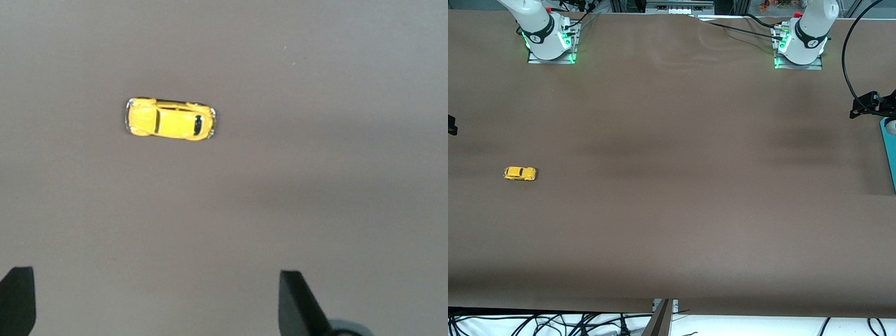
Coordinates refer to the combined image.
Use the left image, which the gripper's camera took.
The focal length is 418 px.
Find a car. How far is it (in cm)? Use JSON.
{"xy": [171, 118], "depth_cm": 50.4}
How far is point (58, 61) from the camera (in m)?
0.517
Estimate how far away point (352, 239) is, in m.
0.580
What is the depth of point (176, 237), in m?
0.574
